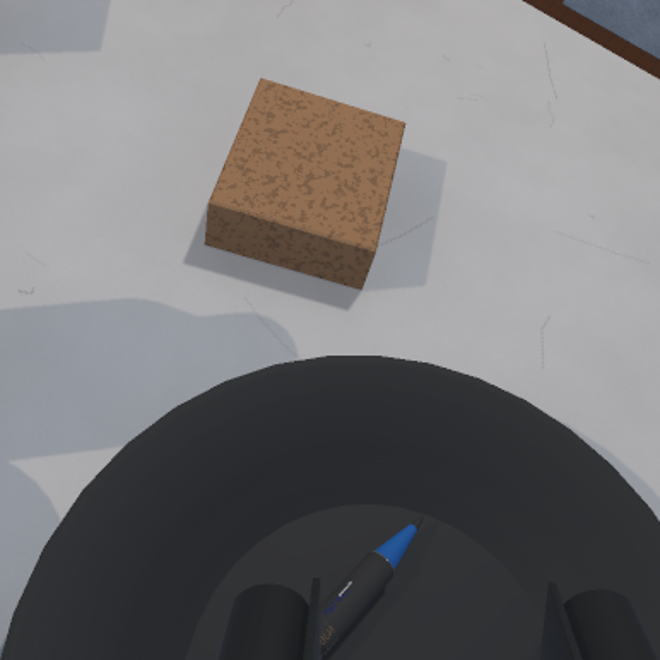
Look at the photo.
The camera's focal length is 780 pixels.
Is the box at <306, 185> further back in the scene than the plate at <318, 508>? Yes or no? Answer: yes
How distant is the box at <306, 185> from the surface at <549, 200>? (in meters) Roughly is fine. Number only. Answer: 0.11
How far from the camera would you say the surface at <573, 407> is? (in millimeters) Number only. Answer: 256
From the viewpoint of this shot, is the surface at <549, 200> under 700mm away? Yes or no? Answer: yes
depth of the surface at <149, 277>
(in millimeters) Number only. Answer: 253
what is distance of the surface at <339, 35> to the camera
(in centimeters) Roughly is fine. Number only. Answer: 34
